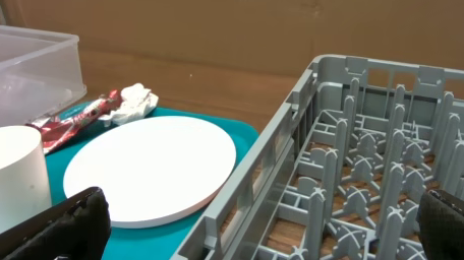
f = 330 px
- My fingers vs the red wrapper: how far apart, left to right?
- 0.275 m to the left
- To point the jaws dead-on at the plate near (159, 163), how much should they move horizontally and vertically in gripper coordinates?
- 0.130 m to the left, then 0.182 m down
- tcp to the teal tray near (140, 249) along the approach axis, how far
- roughly 0.136 m
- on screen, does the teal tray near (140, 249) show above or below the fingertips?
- below
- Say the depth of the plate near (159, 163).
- roughly 0.404 m
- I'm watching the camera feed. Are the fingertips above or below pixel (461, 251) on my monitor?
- above
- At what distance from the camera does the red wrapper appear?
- roughly 0.433 m
